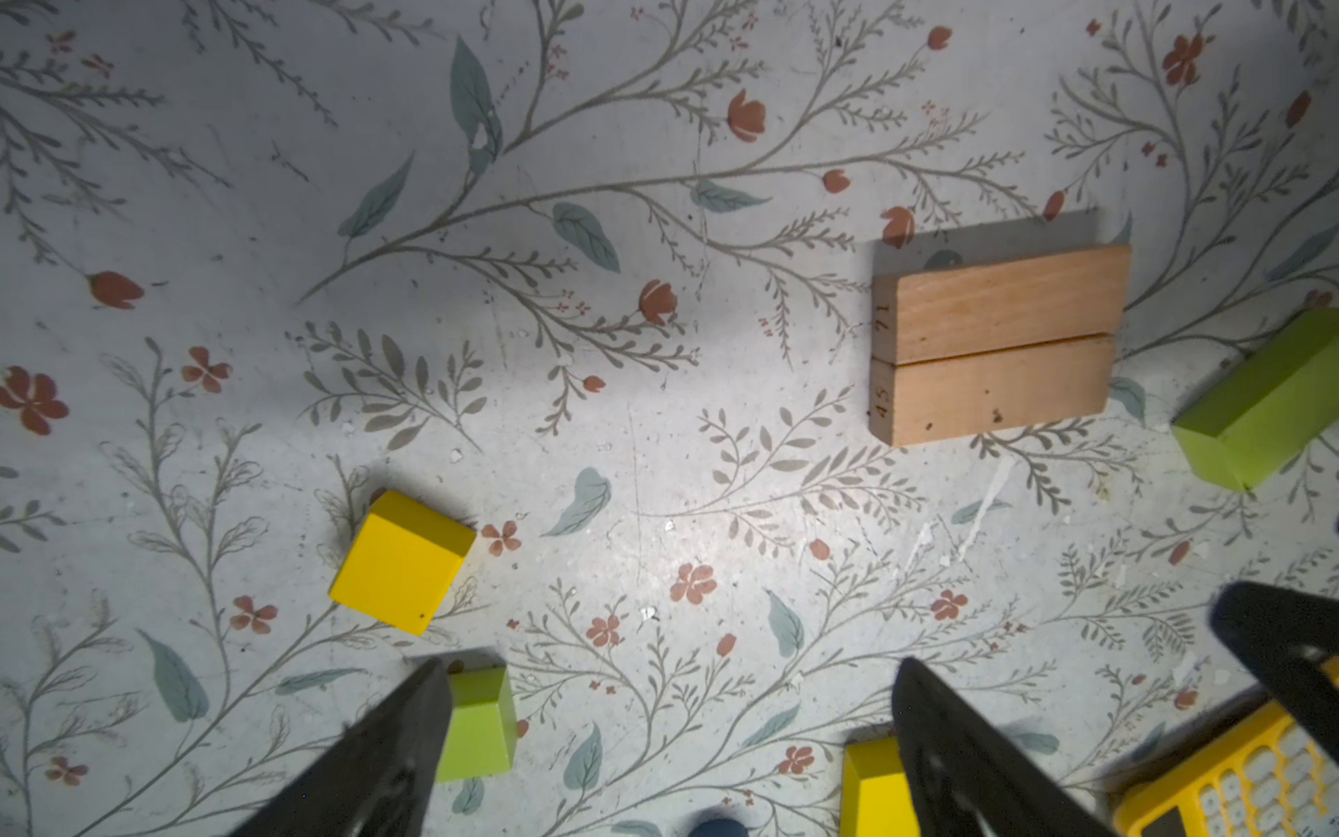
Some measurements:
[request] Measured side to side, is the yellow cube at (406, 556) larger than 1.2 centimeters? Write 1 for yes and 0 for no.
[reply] 1
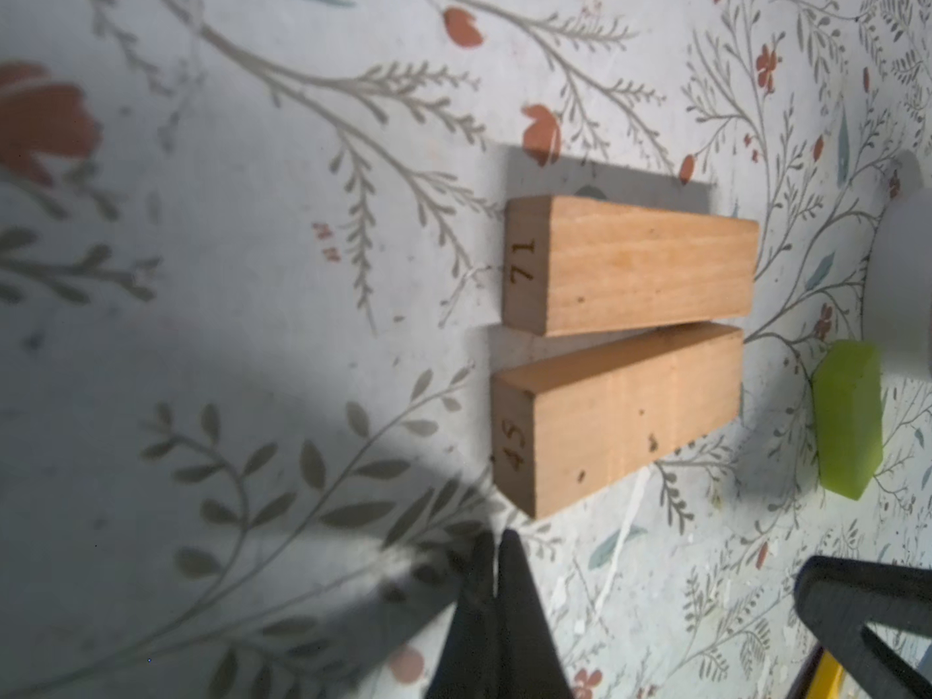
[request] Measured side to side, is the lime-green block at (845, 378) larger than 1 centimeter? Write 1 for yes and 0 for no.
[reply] 1
